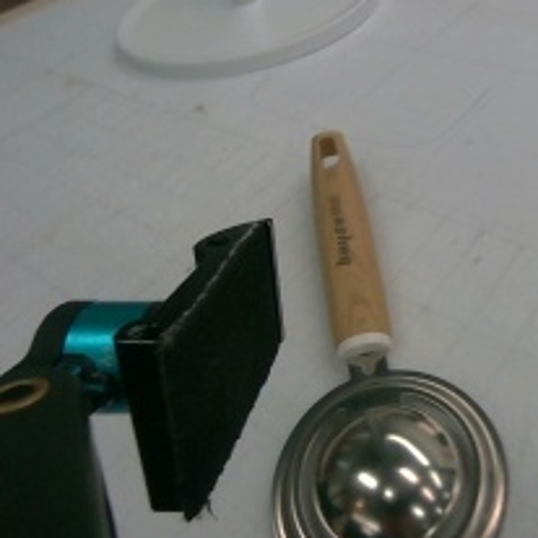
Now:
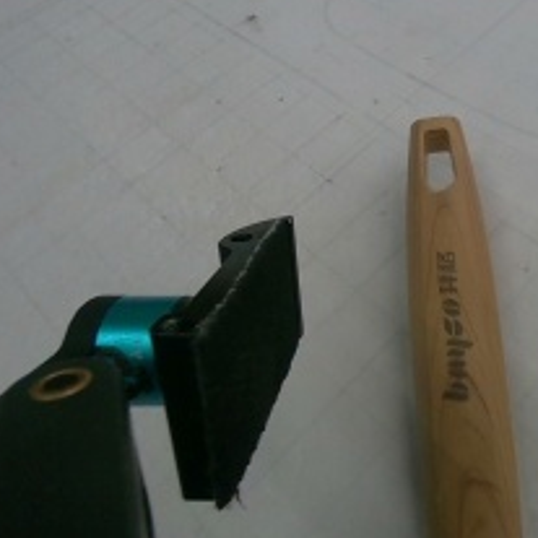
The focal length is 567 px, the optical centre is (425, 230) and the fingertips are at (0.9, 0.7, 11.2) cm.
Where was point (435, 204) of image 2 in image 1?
[327, 173]
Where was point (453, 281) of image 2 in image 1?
[340, 213]
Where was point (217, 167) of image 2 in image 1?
[182, 193]
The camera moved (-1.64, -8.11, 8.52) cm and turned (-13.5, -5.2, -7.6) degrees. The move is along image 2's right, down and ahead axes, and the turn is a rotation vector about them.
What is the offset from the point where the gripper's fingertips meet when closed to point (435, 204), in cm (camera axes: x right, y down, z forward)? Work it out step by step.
Same point in image 1: (327, 173)
Lens distortion: small
With the camera's turn undone = (327, 173) rotated by (13.5, 5.2, 7.6) degrees = (393, 24)
Disparity in y = 24 - 204 = -180 px
Pixels from centre = 24 - 230 = -206 px
Depth = (focal length · move down - pixels from centre · move ahead) / disparity = (567 · (-8.11) - (-206) · 8.52) / (-180) = (-4598.37 - (-1755.12)) / (-180) = -2843.25 / (-180) = 15.8 cm
Right of the camera = (x - centre x) · depth / focal length = (435 - 425) · 15.8 / 567 = 0.3 cm
Down from the camera = (y - centre y) · depth / focal length = (204 - 230) · 15.8 / 567 = -0.7 cm
Offset = (right, down, depth) - fingertips = (0.3, -0.7, 15.8) - (0.9, 0.7, 11.2) = (-0.6, -1.4, 4.6) cm
Between the fingers? no
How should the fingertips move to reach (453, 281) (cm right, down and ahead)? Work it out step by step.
Same point in image 1: (340, 213)
Lens distortion: small
With the camera's turn undone = (340, 213) rotated by (13.5, 5.2, 7.6) degrees = (402, 69)
Disparity in y = 69 - 281 = -212 px
Pixels from centre = 69 - 230 = -161 px
Depth = (focal length · move down - pixels from centre · move ahead) / disparity = (567 · (-8.11) - (-161) · 8.52) / (-212) = (-4598.37 - (-1371.72)) / (-212) = -3226.65 / (-212) = 15.2 cm
Right of the camera = (x - centre x) · depth / focal length = (453 - 425) · 15.2 / 567 = 0.8 cm
Down from the camera = (y - centre y) · depth / focal length = (281 - 230) · 15.2 / 567 = 1.4 cm
Offset = (right, down, depth) - fingertips = (0.8, 1.4, 15.2) - (0.9, 0.7, 11.2) = (-0.1, 0.7, 4.0) cm
Between the fingers? no
